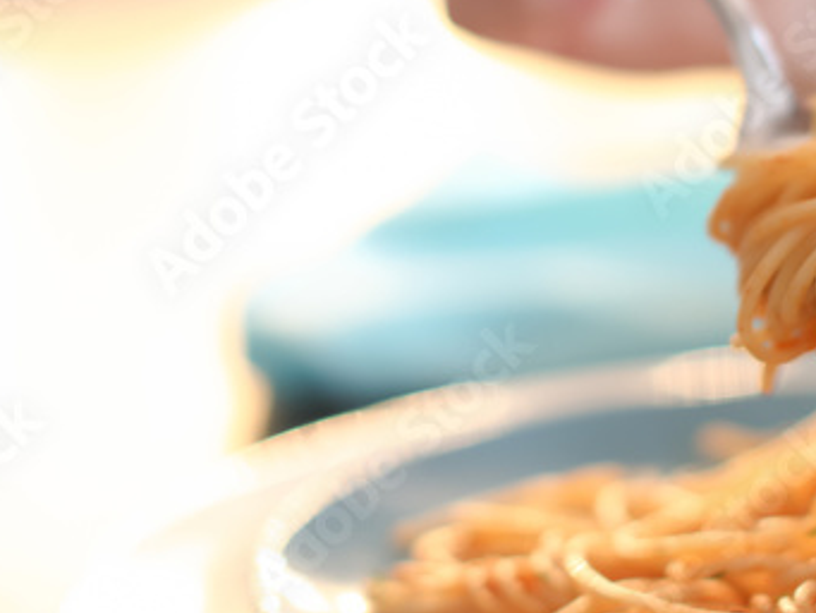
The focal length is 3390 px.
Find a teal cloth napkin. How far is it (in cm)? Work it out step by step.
Location: (498, 288)
Opposite edges: (245, 341), (719, 245)
Apparent size = sqrt((719 - 245)^2 + (341 - 245)^2) = 484 px
Real size: about 11.8 cm
Depth = focal length * real size / apparent size = 3390 * 11.8 / 484 = 82.6 cm
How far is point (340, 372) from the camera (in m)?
0.803
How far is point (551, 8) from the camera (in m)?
0.890
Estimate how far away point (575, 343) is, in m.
0.825
